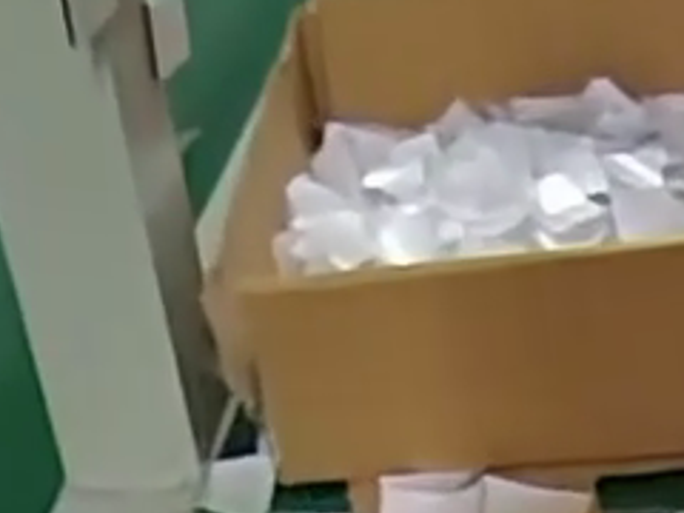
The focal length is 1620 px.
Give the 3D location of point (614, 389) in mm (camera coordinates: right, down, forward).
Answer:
(74, 36, 437)

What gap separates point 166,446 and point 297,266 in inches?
2.90

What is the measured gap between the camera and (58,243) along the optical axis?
1.421 ft

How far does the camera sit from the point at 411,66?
0.603 metres

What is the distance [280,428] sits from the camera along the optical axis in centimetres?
45.0

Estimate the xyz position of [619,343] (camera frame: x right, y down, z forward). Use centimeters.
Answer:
(7.4, 2.3, 42.8)

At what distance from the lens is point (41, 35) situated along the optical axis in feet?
1.279

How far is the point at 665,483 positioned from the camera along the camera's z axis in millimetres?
441

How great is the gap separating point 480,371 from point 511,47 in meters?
0.201

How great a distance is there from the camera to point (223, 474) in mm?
477

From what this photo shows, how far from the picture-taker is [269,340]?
43.4 cm

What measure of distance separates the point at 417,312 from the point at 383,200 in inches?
4.74

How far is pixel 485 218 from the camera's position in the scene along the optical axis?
20.33 inches

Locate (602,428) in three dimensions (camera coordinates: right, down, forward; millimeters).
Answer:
(72, 47, 445)

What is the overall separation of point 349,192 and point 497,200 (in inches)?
2.38

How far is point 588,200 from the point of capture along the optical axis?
518 millimetres

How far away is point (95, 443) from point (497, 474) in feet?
0.378
